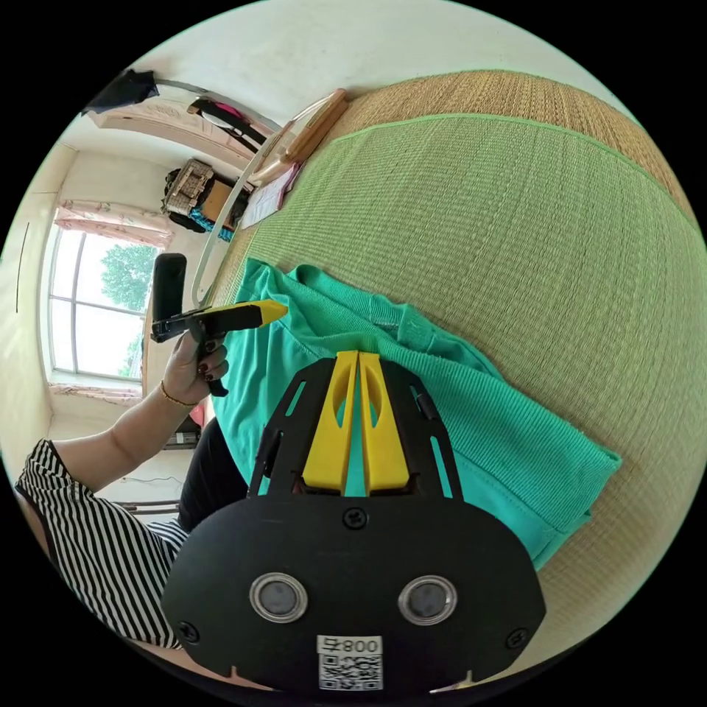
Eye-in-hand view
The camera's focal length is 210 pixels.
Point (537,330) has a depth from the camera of 13 cm.
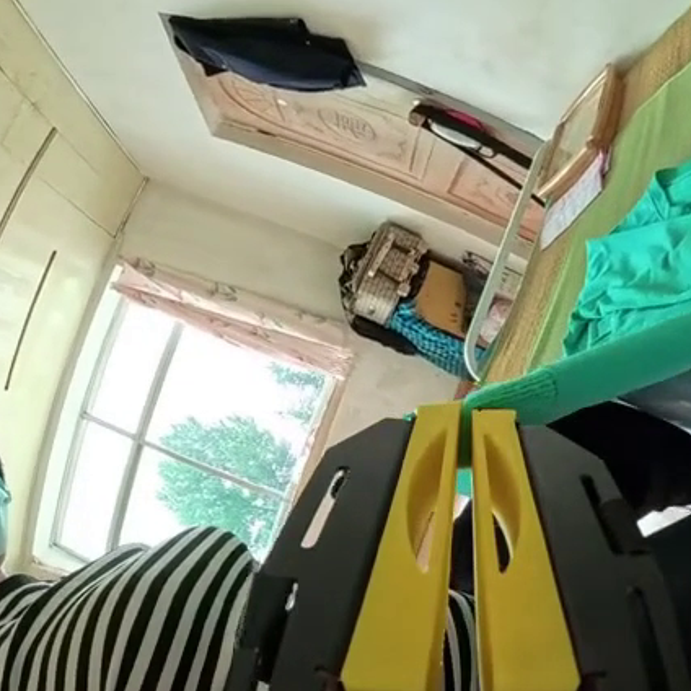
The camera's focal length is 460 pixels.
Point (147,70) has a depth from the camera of 240 cm.
